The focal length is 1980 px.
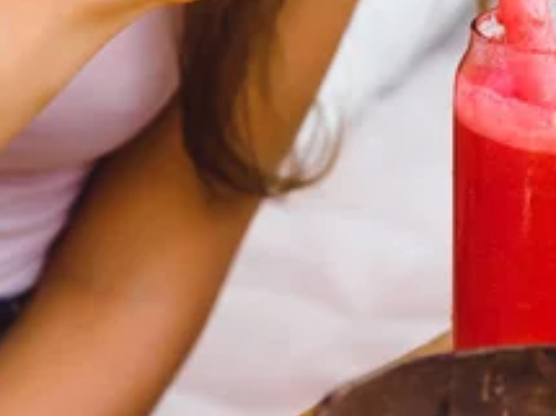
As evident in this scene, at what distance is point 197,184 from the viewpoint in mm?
1270

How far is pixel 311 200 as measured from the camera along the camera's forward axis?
1.84m

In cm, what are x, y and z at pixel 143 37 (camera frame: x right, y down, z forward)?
(-8, -10, 119)

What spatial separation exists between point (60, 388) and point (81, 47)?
1.32 ft

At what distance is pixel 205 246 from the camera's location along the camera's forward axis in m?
1.29

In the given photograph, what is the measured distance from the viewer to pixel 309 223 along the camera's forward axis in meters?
1.79

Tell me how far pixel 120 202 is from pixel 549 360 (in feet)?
2.17

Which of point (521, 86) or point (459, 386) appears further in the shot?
point (521, 86)

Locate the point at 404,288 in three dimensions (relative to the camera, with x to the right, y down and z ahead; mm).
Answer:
(106, 67, 1661)

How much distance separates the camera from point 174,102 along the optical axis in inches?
49.7

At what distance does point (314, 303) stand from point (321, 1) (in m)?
0.51

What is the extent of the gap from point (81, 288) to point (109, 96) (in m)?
0.15

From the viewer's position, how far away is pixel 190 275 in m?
1.28

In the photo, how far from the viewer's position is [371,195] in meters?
1.84

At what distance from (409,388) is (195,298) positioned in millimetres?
636

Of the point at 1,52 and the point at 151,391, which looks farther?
the point at 151,391

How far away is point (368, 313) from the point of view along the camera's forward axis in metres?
1.65

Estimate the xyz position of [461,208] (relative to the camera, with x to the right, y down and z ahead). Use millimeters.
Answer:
(77, 0, 827)

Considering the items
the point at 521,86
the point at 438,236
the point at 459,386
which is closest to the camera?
the point at 459,386

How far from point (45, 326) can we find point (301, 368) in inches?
14.0

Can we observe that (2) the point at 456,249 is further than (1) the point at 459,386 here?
Yes

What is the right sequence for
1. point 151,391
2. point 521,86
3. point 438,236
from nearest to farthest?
point 521,86 → point 151,391 → point 438,236

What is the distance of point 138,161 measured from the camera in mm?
1293
